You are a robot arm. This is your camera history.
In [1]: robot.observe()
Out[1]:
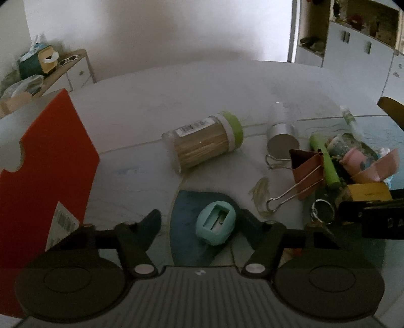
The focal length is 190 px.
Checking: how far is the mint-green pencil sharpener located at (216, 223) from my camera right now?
14.5 centimeters.
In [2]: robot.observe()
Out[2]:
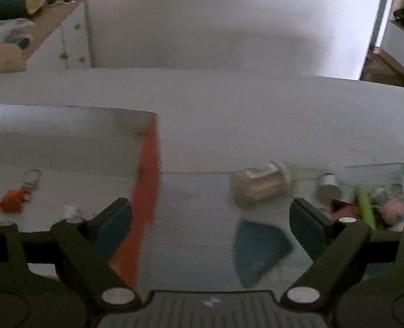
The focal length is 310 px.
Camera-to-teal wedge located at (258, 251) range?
35.2 centimeters.
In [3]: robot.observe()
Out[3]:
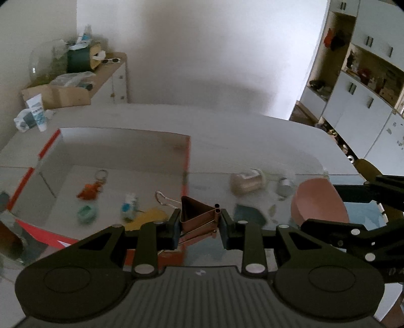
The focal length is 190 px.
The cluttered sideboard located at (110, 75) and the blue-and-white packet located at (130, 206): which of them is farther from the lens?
The cluttered sideboard.
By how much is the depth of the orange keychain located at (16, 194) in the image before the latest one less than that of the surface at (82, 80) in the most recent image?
21.5 centimeters.
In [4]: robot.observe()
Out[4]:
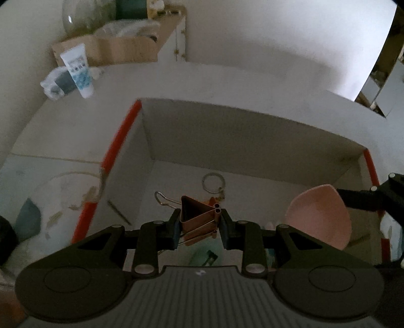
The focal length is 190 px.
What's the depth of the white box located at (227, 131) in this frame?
19.8 centimeters.
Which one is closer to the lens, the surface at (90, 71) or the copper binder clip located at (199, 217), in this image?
The copper binder clip located at (199, 217).
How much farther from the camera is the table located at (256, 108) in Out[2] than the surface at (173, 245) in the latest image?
46.2 centimeters.
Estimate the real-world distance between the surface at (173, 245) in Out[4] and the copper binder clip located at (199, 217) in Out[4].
3.9 centimeters.
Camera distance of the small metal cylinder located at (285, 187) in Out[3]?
38.9 centimeters.
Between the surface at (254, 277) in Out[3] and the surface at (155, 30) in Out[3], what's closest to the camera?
The surface at (254, 277) in Out[3].
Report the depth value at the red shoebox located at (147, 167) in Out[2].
32.0 centimeters.
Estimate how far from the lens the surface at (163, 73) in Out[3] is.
110.2 centimeters.
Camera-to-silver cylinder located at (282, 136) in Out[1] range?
18.7 centimeters.
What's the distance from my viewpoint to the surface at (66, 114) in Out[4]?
31.6 centimeters.
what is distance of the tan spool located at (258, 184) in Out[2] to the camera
38.0 centimeters.
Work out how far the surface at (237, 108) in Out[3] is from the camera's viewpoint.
134.8 centimeters.
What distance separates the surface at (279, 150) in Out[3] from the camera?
52.8 centimeters.
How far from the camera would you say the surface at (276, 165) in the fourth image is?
22.9 centimeters.
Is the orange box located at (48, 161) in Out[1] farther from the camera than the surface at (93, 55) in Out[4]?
No.
